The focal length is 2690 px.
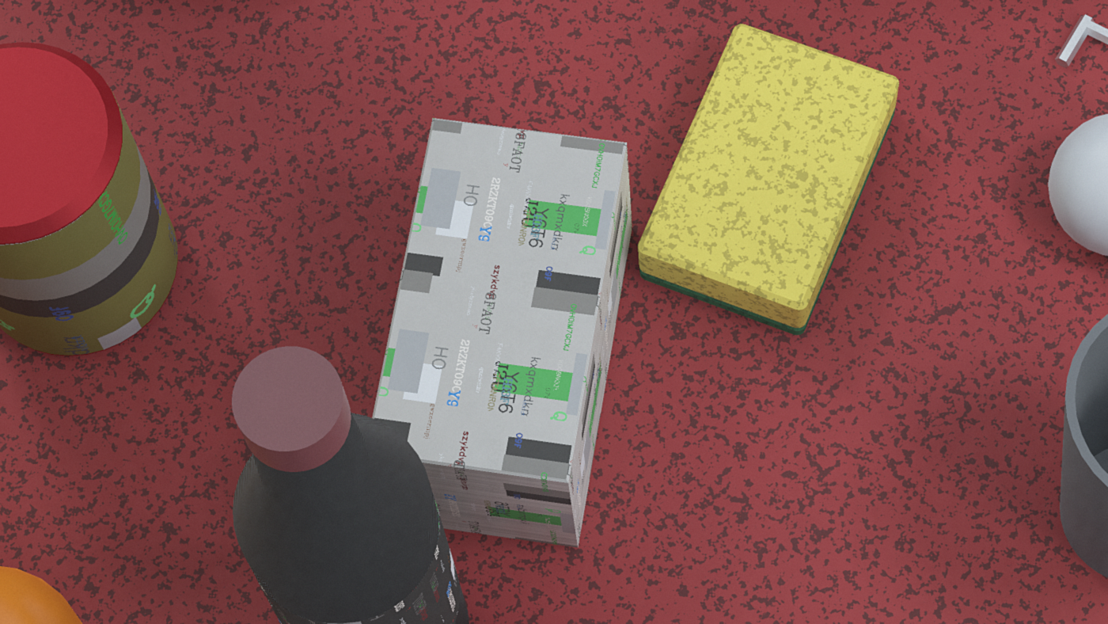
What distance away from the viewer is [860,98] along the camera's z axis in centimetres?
97.1

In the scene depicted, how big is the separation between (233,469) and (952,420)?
0.256 metres

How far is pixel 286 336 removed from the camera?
0.977 meters

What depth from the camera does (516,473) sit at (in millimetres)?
876

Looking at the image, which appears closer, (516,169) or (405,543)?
(405,543)

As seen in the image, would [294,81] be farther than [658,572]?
Yes

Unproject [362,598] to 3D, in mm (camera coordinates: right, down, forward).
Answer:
(-57, 85, 797)

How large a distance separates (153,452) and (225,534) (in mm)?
42

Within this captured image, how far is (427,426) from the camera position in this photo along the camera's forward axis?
884mm

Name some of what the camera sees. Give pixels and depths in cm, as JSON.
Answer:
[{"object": "sponge", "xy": [768, 179], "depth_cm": 96.1}]

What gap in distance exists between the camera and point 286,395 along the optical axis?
72.1 cm

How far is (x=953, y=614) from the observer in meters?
0.926

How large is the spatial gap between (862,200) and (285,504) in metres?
0.309

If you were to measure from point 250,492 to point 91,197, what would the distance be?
14.9 centimetres

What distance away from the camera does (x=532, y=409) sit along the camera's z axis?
884 millimetres

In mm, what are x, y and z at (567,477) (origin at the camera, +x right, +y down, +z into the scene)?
(4, 54, 874)

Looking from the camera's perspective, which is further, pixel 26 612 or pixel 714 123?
pixel 714 123

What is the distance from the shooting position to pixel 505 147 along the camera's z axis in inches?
36.22
